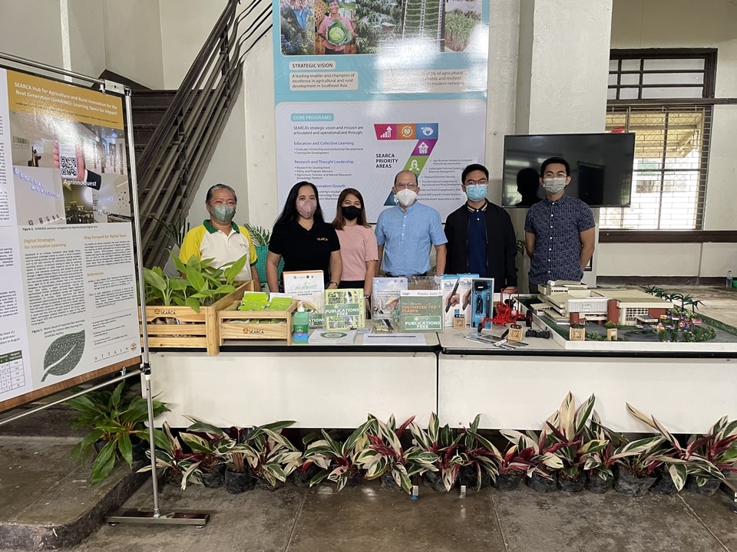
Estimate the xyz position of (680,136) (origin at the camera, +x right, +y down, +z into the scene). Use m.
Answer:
(5.07, -2.26, 7.91)

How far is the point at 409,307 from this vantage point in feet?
7.75

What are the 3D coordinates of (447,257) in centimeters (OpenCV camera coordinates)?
(55, -13, 343)

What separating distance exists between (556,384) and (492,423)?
330mm

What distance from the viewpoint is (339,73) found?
4438mm

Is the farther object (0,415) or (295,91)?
(295,91)

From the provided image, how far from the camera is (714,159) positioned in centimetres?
789

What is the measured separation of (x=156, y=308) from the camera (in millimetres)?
2193

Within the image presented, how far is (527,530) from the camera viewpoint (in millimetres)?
1964

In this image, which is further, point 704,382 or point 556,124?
point 556,124

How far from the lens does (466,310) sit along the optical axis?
2.46 meters

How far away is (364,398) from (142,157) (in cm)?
277

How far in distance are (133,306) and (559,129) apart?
3526 millimetres

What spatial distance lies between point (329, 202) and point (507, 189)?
1674 mm

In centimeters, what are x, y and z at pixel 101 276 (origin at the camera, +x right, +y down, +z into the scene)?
(-100, 0, 182)

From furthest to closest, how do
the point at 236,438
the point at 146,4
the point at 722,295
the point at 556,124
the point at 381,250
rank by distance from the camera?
the point at 722,295 > the point at 146,4 > the point at 556,124 > the point at 381,250 > the point at 236,438

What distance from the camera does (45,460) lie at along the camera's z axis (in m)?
2.39

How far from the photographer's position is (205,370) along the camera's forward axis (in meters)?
2.21

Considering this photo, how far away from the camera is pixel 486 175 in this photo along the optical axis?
3.18m

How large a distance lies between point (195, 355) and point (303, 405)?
538 mm

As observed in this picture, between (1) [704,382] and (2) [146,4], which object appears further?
(2) [146,4]

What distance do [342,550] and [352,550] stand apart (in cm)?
4

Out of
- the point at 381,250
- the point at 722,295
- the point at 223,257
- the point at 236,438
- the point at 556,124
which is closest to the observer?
the point at 236,438
